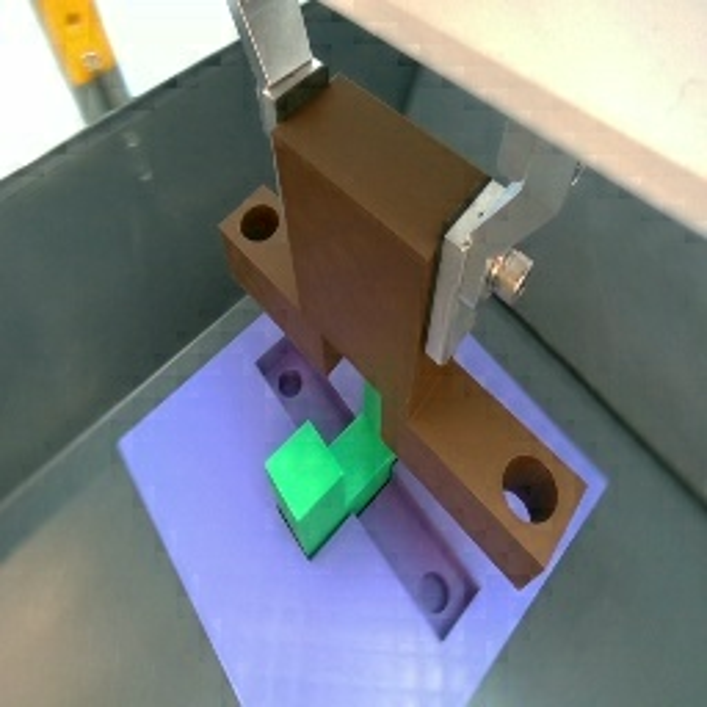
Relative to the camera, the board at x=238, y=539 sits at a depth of 26 cm.
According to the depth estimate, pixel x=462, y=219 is 11 cm from the camera.
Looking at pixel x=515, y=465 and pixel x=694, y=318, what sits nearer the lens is pixel x=515, y=465.
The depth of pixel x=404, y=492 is 28 cm.
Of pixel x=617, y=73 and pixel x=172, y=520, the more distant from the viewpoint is pixel x=172, y=520.
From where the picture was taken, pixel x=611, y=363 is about 34 cm away.
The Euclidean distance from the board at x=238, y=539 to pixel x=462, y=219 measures 21 cm.
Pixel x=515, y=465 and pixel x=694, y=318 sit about 24 cm from each other.
